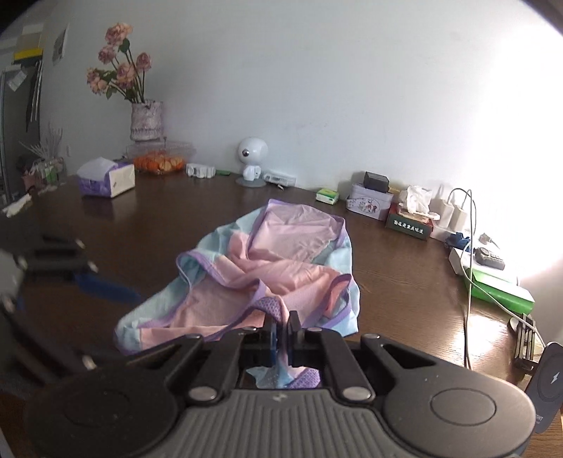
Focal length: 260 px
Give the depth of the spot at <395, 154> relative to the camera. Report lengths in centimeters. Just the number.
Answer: 57.6
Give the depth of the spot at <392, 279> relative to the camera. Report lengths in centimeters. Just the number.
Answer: 37.8
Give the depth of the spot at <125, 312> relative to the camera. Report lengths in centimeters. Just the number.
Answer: 25.6
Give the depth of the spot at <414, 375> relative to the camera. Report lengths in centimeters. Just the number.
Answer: 5.9
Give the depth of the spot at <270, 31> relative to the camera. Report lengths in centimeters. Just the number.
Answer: 54.7
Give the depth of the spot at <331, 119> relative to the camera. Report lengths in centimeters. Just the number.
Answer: 61.0
